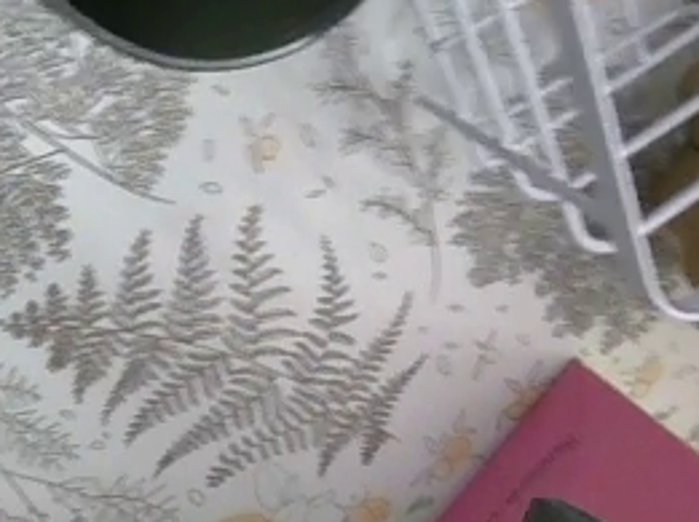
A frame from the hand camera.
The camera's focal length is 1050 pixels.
which one closer to camera, the surface at column 633, row 507 or the surface at column 660, row 218? -> The surface at column 660, row 218, I think.
Between the surface at column 170, row 426 and the surface at column 488, row 432, which is nearer the lens? -> The surface at column 170, row 426 is closer.
Please tell me the depth of the surface at column 148, row 252 as seen from the camera. [cm] A rough figure will do. -> I'd say 33 centimetres.
I'd like to know the distance between the surface at column 170, row 426 and the surface at column 148, row 252. [cm] A rough figure will do. -> About 7 centimetres, straight-line.
what is distance between the surface at column 470, row 413 and the surface at column 633, row 507
[cm] A rough figure will do. -> Looks like 7 centimetres.
